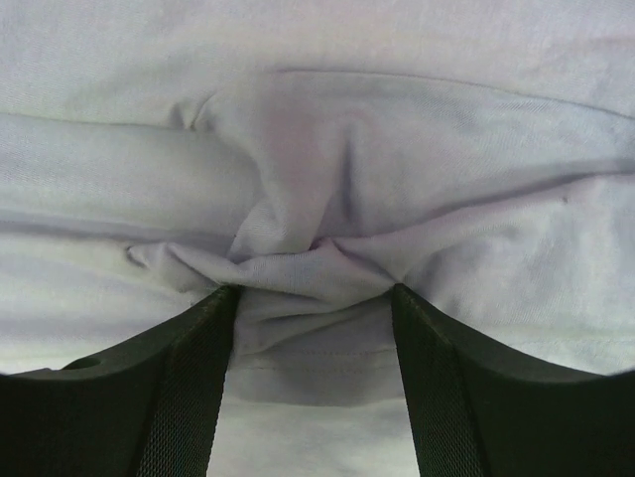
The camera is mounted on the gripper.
Query: How far away does the lavender t-shirt at pixel (317, 149) sit from the point where this was shot?
Result: about 14.1 cm
Query: Can you tell how far point (571, 193) is from the camera?
Result: about 14.4 cm
Query: What's the depth to point (319, 277)?
Result: about 14.8 cm
Query: whether point (343, 408) is farther from the viewer than point (103, 92)
Result: yes
